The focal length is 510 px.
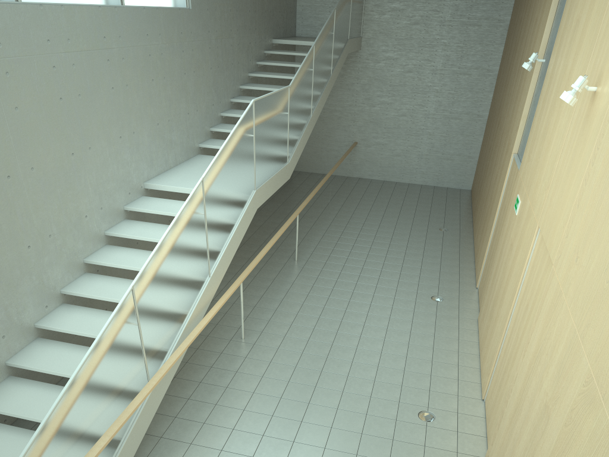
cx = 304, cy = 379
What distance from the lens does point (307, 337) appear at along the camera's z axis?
22.1 ft

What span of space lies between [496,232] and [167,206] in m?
4.59

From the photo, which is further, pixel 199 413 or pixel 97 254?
pixel 97 254

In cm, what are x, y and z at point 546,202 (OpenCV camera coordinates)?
(211, -154, 439)

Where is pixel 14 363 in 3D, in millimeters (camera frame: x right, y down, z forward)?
(-2808, -160, 4894)

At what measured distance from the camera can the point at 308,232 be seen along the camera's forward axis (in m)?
9.91

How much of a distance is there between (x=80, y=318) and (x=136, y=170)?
92.5 inches

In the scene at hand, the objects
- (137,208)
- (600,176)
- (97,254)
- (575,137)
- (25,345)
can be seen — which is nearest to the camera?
(600,176)

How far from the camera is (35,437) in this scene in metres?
3.21

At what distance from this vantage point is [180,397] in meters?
5.59

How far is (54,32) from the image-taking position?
4766mm

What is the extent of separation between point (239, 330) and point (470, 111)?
893 centimetres

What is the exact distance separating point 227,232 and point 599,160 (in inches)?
148

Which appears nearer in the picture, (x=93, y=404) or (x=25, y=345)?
(x=93, y=404)

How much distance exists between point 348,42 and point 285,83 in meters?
2.04

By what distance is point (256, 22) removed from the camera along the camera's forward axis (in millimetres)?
9404

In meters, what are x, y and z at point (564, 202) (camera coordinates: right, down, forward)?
(1.97, -1.35, 3.83)

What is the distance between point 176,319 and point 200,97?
4.80 meters

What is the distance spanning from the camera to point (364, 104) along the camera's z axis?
12.3 m

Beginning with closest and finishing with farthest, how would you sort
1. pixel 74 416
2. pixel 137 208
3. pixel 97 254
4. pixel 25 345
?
pixel 74 416
pixel 25 345
pixel 97 254
pixel 137 208

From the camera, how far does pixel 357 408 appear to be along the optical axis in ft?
18.3

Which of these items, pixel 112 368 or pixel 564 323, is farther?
pixel 112 368

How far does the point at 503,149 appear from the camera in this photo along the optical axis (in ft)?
26.1
